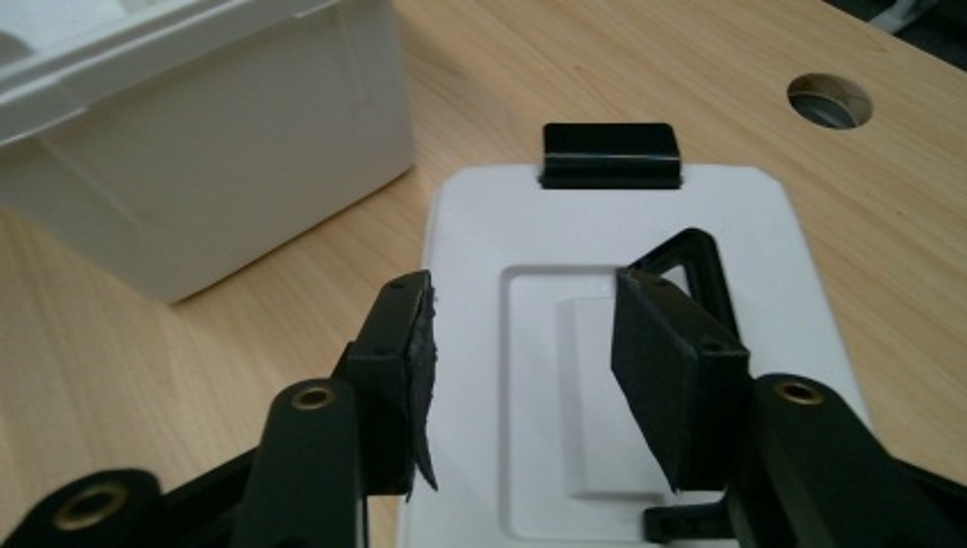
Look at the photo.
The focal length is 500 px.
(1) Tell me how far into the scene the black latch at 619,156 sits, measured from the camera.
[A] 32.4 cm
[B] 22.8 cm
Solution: B
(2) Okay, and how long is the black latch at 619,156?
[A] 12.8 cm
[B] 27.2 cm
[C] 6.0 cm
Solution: C
